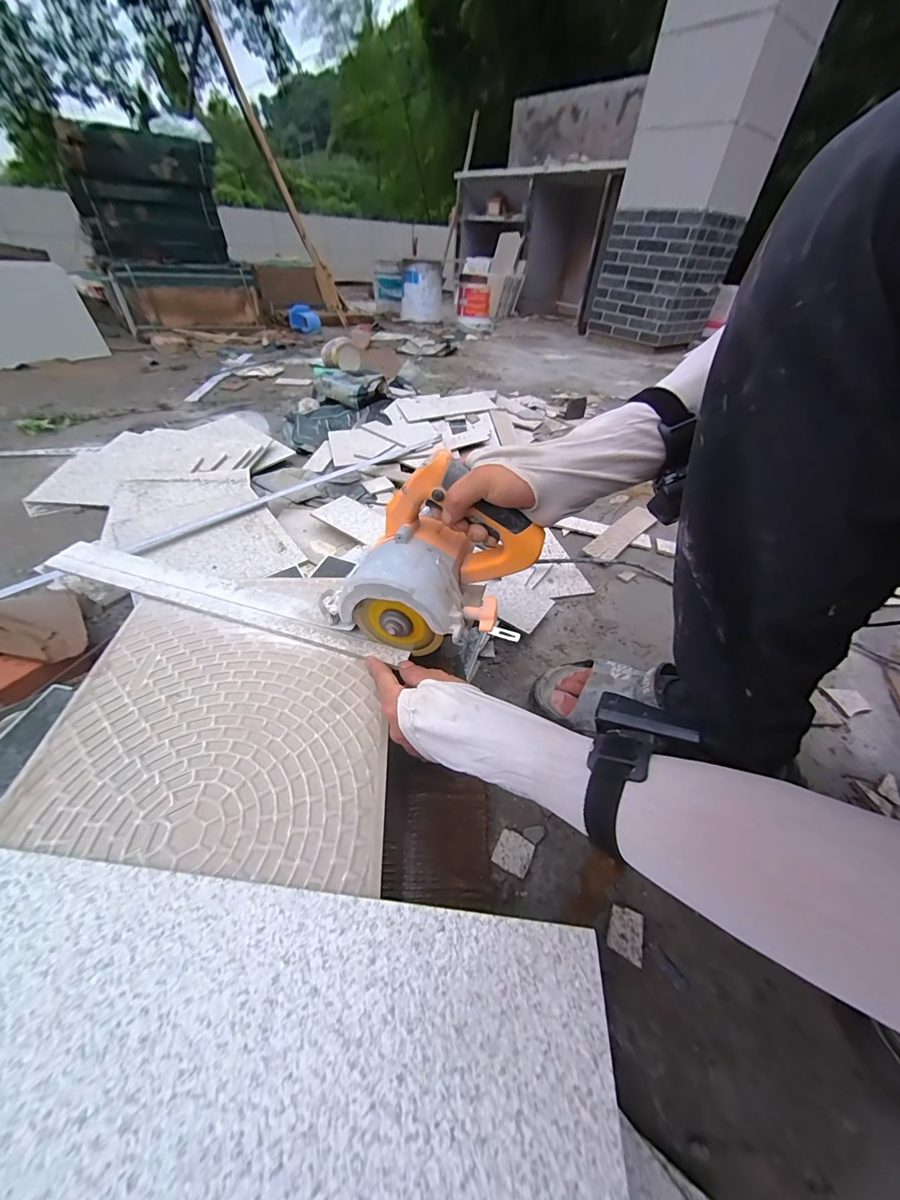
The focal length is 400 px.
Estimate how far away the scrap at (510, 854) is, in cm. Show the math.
Endpoints: (495, 844), (531, 861)
Real size ~ 4.0 cm
Size in pixels = sqrt((531 - 495)**2 + (861 - 844)**2) = 40 px
Distance = focal length * real size / size in pixels = 400 * 4.0 / 40 = 40.0 cm
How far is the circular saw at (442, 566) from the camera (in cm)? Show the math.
Endpoints: (463, 465), (333, 624)
Real size ~ 20.9 cm
Size in pixels = sqrt((463 - 333)**2 + (624 - 465)**2) = 205 px
Distance = focal length * real size / size in pixels = 400 * 20.9 / 205 = 40.8 cm
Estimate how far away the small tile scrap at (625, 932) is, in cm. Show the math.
Endpoints: (613, 905), (641, 968)
Real size ~ 6.2 cm
Size in pixels = sqrt((641 - 613)**2 + (968 - 905)**2) = 69 px
Distance = focal length * real size / size in pixels = 400 * 6.2 / 69 = 35.9 cm
